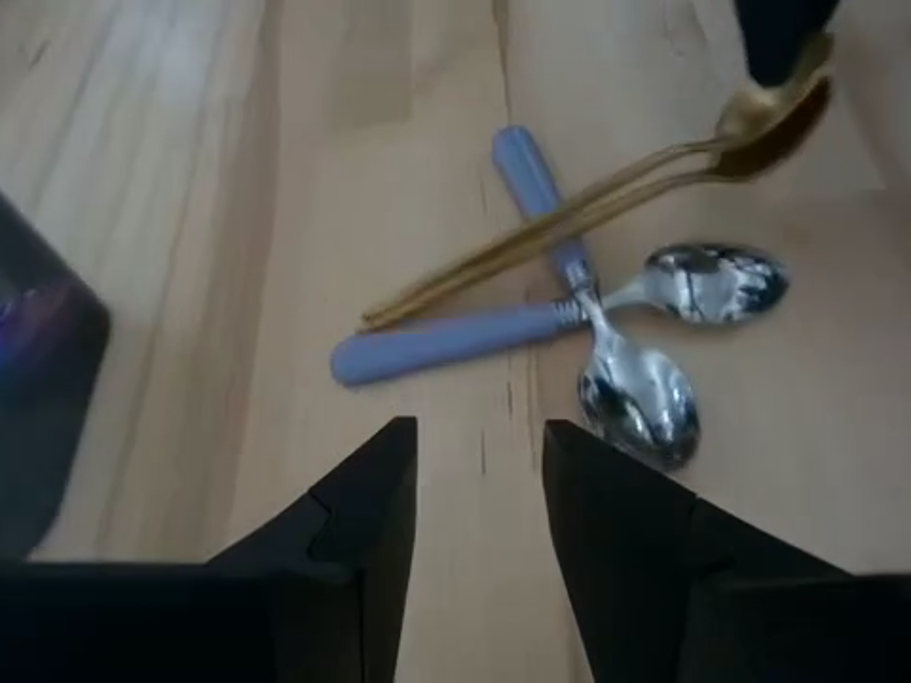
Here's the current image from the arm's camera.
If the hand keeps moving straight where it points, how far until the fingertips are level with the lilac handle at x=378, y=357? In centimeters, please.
11.5 cm
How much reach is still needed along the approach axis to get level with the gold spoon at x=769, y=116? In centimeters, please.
12.2 cm
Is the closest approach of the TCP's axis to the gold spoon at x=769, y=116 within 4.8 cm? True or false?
false
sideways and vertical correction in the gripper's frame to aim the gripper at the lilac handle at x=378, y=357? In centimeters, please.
left 3.1 cm, down 2.6 cm
